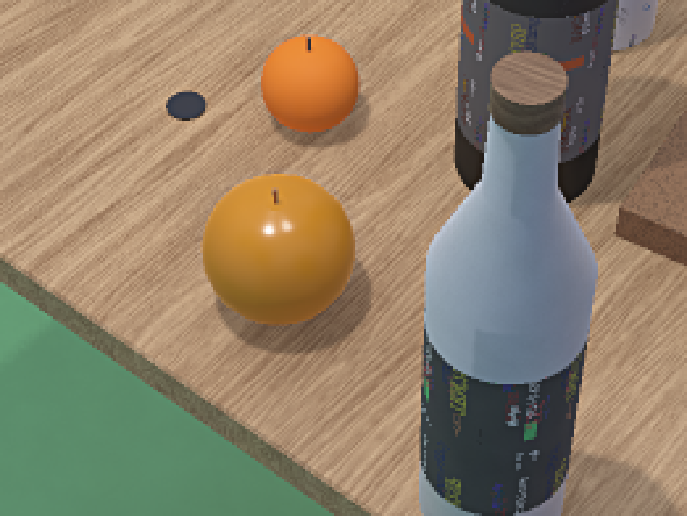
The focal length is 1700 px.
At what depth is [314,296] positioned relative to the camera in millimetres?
922

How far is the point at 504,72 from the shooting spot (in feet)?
2.170

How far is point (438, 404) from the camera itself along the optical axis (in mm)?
789

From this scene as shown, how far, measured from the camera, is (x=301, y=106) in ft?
3.363

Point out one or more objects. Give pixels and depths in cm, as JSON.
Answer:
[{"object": "bottle", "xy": [506, 330], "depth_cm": 72.2}]

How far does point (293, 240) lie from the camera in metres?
0.910

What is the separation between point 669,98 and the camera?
1.078m

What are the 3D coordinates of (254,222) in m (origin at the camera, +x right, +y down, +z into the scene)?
(-0.047, -0.019, 0.914)

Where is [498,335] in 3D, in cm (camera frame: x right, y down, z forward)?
(6.6, 3.3, 72.5)

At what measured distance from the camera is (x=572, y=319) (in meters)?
0.730

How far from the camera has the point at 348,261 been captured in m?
0.934
